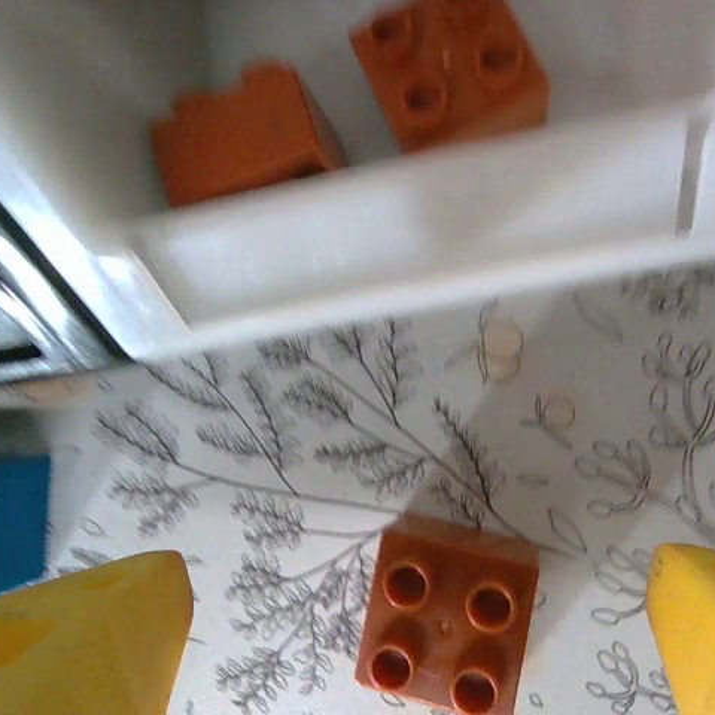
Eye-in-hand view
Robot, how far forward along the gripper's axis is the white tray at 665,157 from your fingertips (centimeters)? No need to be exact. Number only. 2
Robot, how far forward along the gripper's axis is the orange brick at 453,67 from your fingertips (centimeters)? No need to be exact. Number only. 6
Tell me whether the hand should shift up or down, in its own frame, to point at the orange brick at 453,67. up
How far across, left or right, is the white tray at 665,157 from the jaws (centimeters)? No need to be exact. right 4
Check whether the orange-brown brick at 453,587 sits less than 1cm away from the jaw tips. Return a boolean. False
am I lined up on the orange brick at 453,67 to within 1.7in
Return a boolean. False
